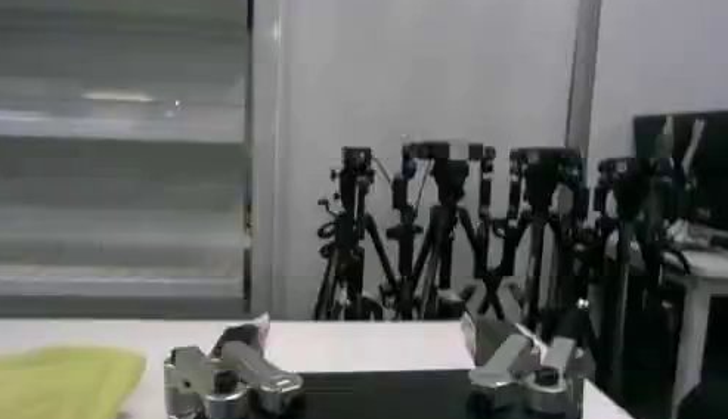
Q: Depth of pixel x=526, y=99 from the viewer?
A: 179cm
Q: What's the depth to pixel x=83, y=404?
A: 45cm
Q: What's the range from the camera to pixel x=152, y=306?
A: 146cm
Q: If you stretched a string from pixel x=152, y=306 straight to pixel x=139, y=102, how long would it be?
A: 62cm
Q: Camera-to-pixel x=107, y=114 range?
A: 148cm
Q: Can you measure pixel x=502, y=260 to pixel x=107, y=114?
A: 129cm
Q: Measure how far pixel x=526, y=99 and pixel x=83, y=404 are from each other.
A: 170cm
